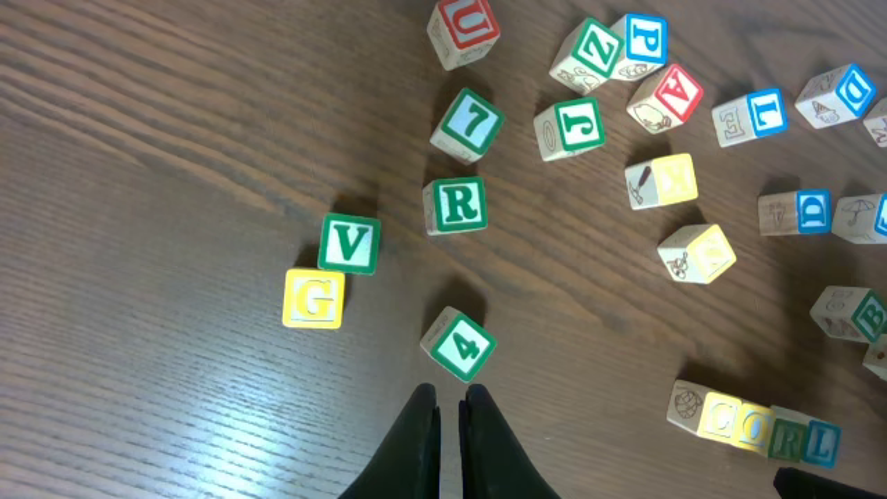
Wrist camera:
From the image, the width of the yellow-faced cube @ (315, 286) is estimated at 30 millimetres.
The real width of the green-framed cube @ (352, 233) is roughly 31 millimetres.
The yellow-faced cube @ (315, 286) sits 237 millimetres from the camera.
